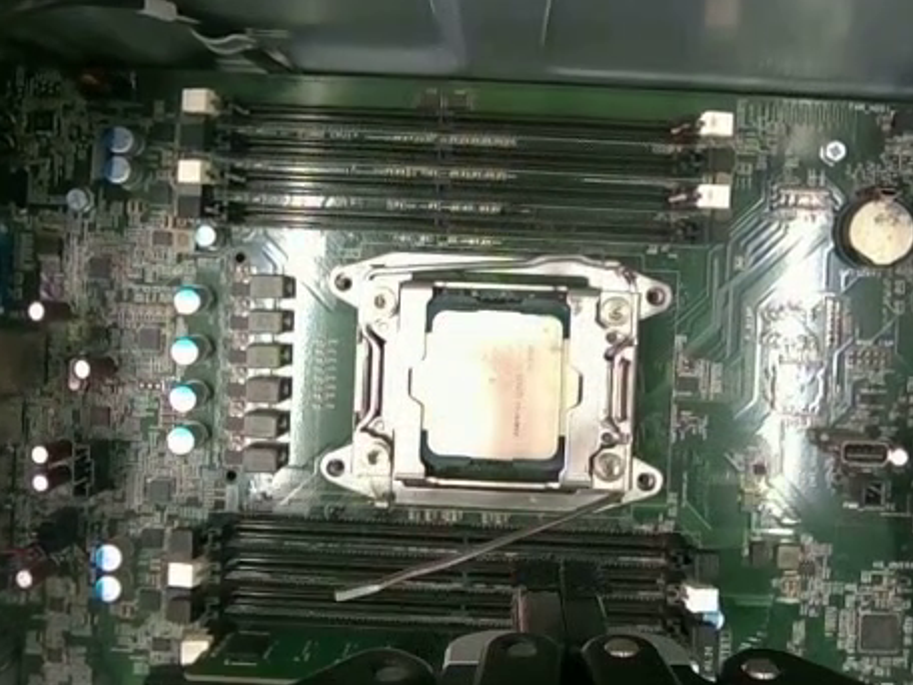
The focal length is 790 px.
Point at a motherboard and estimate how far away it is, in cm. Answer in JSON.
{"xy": [367, 325], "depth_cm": 24.1}
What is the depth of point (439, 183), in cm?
24.1
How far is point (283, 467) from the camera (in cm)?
24.5
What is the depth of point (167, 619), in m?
0.227
